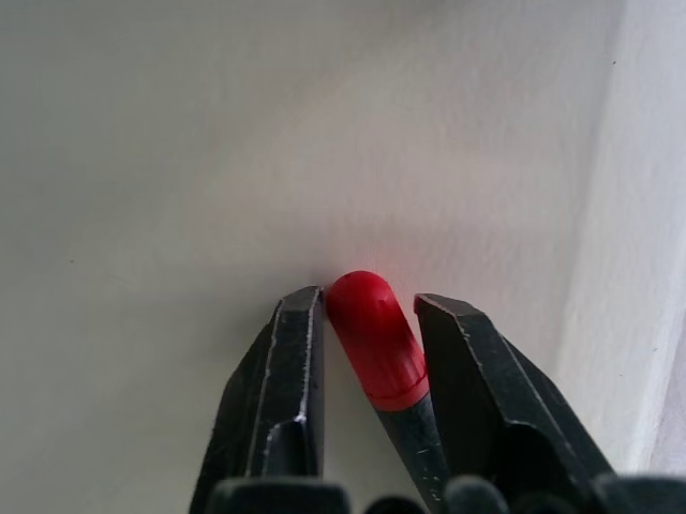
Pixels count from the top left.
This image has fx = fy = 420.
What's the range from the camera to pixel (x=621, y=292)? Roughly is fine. 13 centimetres.
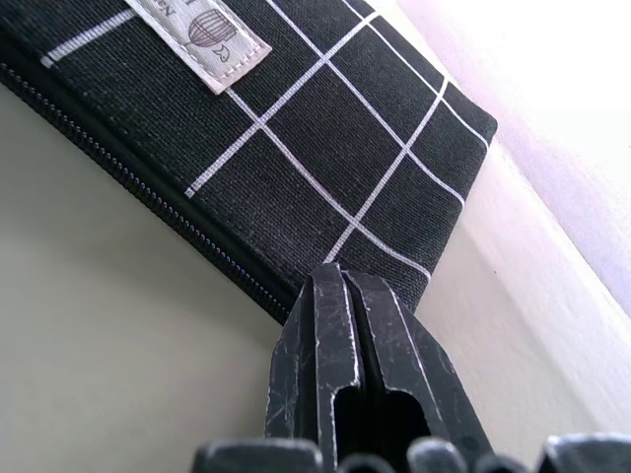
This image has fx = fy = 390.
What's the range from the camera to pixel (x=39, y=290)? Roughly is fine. 8 centimetres.
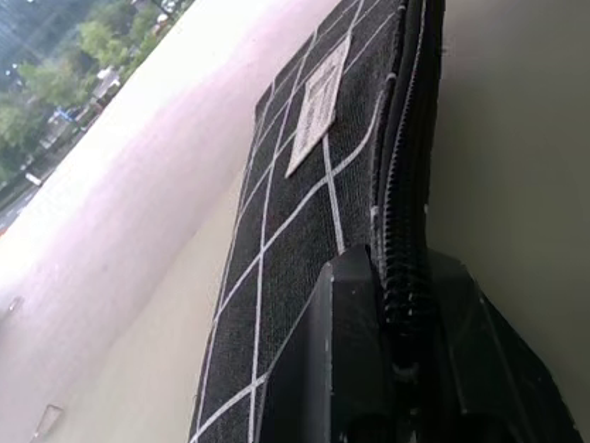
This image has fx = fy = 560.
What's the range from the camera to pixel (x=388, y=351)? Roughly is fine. 7 centimetres.
